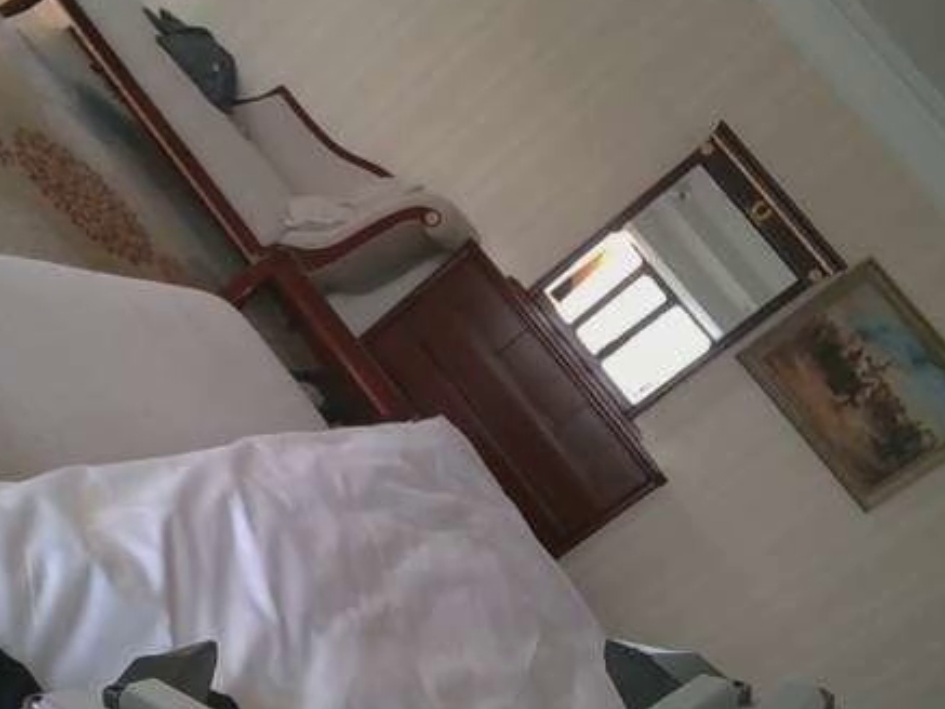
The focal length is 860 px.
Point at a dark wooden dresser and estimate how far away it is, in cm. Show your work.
Location: (476, 349)
Edge pixels: (420, 287), (618, 510)
Span in pixels = sqrt((618 - 420)^2 + (510 - 287)^2) = 298 px
Physical span: about 112.4 cm
Depth = focal length * physical span / span in pixels = 860 * 112.4 / 298 = 324.4 cm
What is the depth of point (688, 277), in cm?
342.2
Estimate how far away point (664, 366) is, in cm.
348.3
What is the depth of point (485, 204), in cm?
362.6
